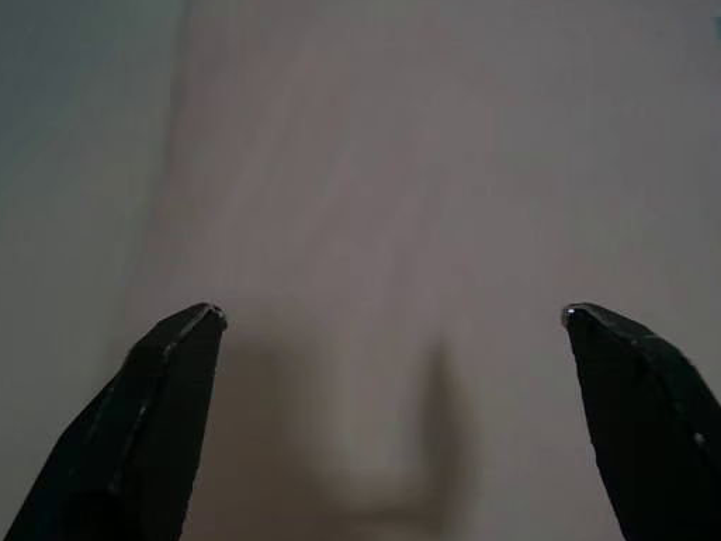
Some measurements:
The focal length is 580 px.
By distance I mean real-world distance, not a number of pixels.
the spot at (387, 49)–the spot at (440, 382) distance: 15.2 centimeters
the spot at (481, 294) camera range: 20.9 centimeters
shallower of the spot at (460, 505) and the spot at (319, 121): the spot at (460, 505)
